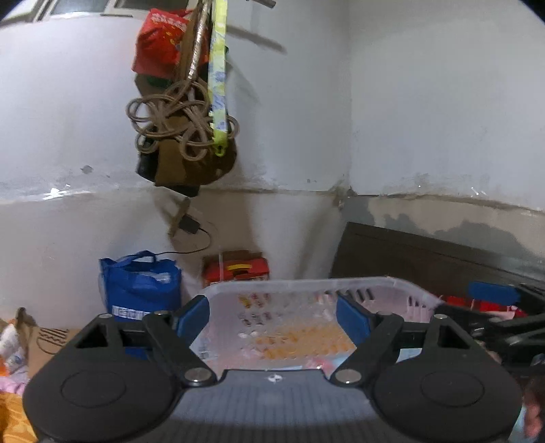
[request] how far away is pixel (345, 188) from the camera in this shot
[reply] 128.9 cm.
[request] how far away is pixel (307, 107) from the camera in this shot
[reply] 105.7 cm.
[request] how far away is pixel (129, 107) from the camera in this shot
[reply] 51.8 cm.
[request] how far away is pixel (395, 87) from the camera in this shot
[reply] 97.8 cm.
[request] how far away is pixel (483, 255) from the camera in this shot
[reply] 72.0 cm.
